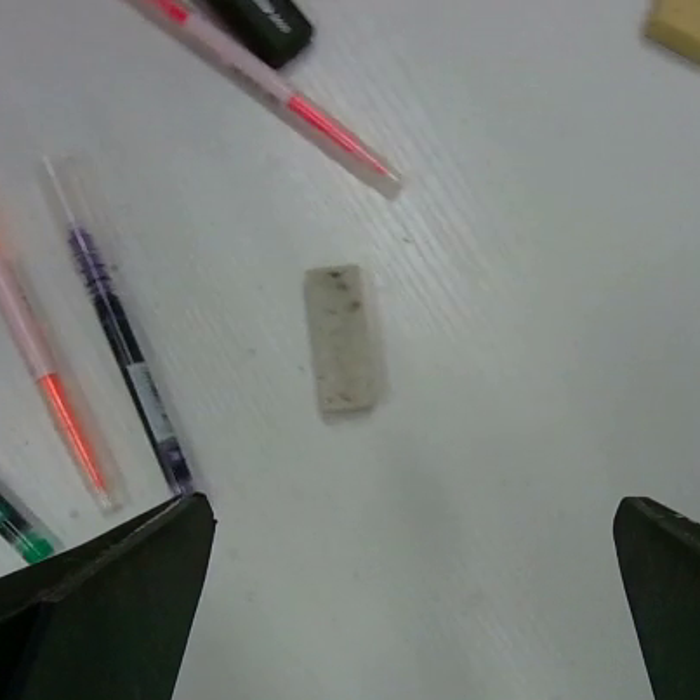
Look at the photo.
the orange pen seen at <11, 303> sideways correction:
Left: 145 mm
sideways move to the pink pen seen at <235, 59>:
Left: 68 mm
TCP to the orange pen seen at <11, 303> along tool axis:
109 mm
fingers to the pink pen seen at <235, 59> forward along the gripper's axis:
190 mm
